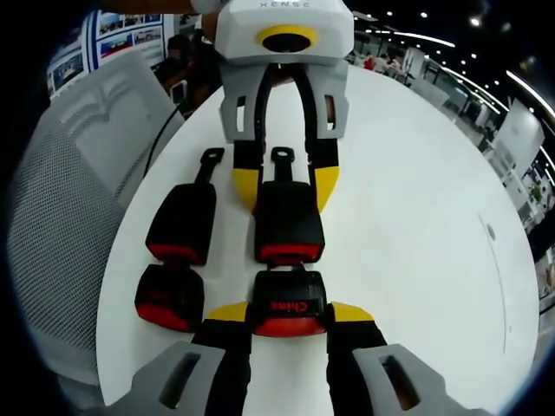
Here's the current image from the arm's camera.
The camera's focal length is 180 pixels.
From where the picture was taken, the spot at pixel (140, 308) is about 92 mm away.
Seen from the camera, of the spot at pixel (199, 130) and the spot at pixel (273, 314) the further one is the spot at pixel (199, 130).
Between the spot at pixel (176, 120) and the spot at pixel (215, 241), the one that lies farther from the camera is the spot at pixel (176, 120).
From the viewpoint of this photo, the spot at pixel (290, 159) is 221 mm away.
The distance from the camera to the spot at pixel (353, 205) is 199 mm.
